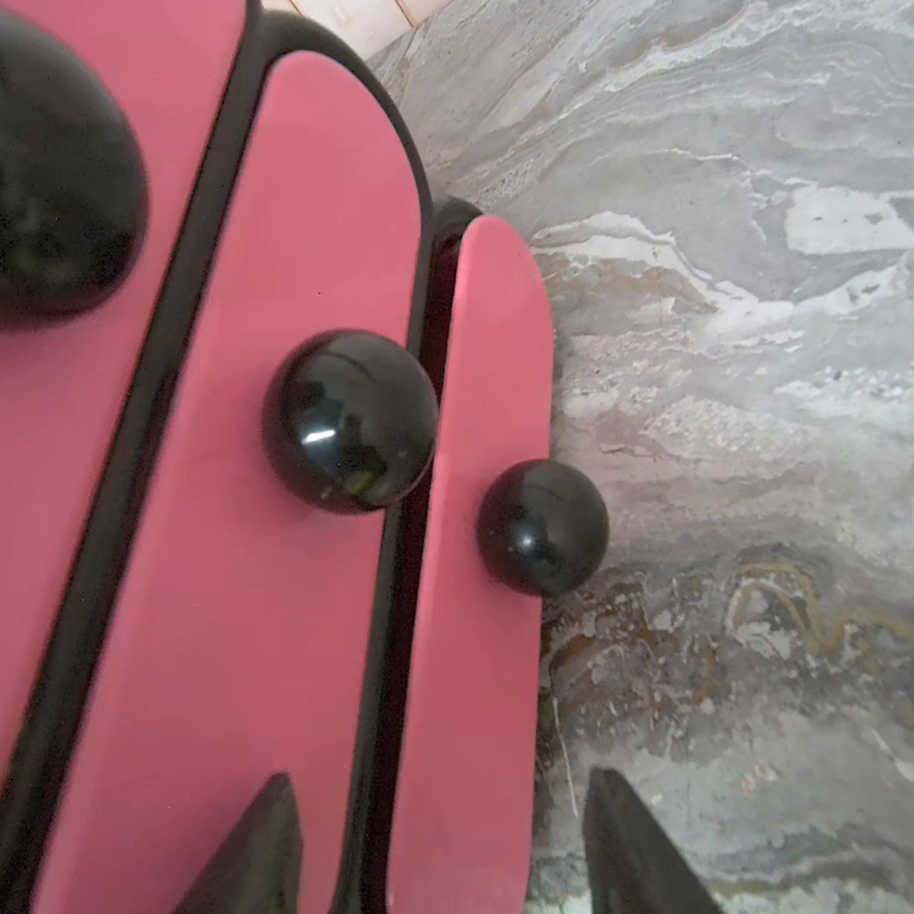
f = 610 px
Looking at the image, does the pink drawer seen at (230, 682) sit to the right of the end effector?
no
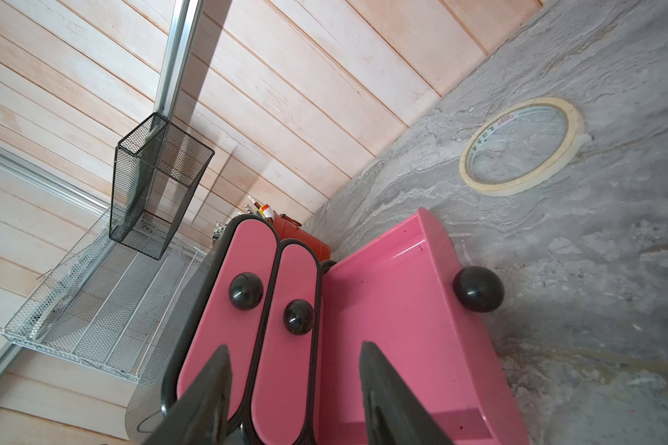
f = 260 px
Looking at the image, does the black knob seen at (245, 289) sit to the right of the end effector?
no
